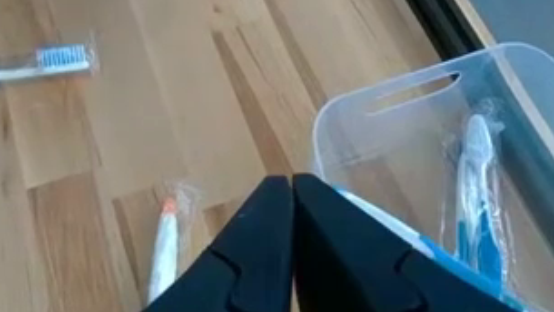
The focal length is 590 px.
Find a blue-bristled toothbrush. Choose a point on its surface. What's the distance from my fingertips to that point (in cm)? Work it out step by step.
Where the fingertips would meet: pixel (298, 193), depth ≈ 10.9 cm
Blue-bristled toothbrush: pixel (478, 205), depth ≈ 32.3 cm
Ahead = object depth − fingertip depth = 32.3 − 10.9 = 21.4 cm
Right of the fingertips ≈ 12.0 cm
Down from the fingertips ≈ 4.4 cm
Distance = √(ahead² + right² + down²) = √(21.4² + 12.0² + 4.4²) = 24.9 cm
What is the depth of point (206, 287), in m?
0.063
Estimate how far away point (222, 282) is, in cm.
6.5
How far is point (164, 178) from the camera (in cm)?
34.1
